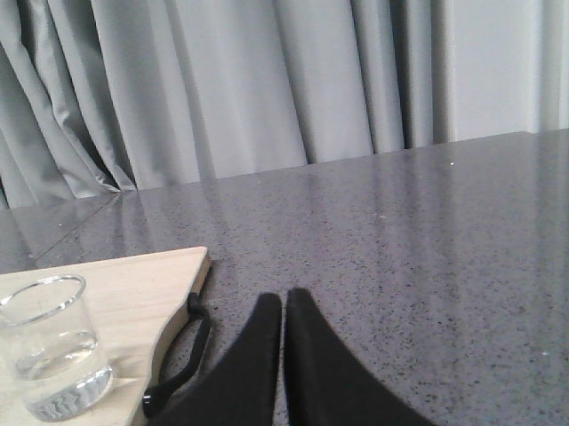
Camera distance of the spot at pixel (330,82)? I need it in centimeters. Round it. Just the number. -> 70
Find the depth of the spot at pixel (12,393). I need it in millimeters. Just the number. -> 256
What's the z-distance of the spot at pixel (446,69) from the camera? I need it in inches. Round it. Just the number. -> 27
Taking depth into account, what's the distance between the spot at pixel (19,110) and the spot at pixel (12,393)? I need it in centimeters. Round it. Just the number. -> 58
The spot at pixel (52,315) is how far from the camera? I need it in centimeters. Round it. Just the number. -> 22
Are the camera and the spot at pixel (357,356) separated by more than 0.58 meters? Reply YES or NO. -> NO
